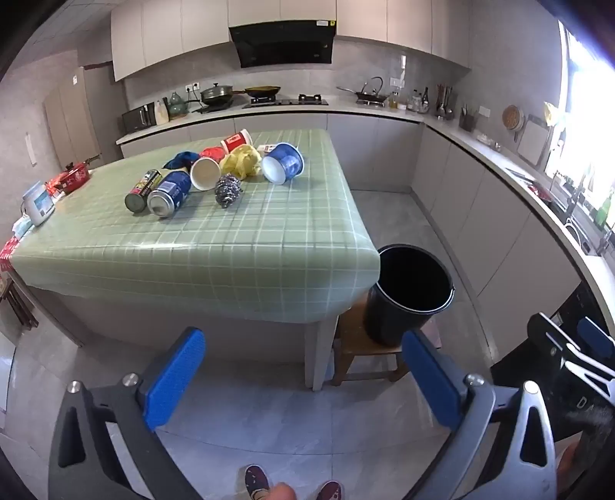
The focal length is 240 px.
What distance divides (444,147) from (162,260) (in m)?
1.86

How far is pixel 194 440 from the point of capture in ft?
2.46

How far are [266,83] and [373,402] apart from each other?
104.54 inches

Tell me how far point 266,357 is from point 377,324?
60.9cm

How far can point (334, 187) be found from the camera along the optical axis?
17.93 inches

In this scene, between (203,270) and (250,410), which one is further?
(250,410)

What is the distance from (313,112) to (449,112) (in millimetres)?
1467

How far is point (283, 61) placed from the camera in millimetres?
1616

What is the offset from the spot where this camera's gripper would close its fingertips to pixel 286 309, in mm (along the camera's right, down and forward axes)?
(-23, 42, 248)

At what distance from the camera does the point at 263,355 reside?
0.99m

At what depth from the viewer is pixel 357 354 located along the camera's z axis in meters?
0.67

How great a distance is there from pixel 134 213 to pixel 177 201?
0.486ft

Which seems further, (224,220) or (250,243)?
(224,220)

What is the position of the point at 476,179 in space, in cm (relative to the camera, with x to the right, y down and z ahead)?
(107.4, -50.8, 108.0)

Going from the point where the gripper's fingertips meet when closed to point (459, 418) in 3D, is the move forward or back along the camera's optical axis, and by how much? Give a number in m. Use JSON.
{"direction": "back", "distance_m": 0.077}

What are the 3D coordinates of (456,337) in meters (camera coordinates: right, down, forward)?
(0.888, 0.427, 1.080)

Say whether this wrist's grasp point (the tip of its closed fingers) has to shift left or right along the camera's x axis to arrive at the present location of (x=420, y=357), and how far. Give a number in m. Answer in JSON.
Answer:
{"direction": "right", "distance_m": 0.053}

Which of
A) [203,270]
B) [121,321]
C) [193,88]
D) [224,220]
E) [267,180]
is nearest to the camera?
[203,270]

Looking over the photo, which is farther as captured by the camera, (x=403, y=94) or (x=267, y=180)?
(x=403, y=94)

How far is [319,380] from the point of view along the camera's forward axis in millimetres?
828

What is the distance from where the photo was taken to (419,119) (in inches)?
62.12

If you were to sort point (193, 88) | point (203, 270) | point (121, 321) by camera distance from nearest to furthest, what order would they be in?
point (203, 270) → point (121, 321) → point (193, 88)

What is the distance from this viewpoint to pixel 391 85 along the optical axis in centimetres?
174.4

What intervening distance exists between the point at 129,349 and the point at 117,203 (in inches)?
39.56

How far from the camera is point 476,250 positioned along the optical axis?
3.821 feet

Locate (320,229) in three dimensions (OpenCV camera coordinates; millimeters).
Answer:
(30, -51, 360)

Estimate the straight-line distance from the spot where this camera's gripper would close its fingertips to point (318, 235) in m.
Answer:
0.23
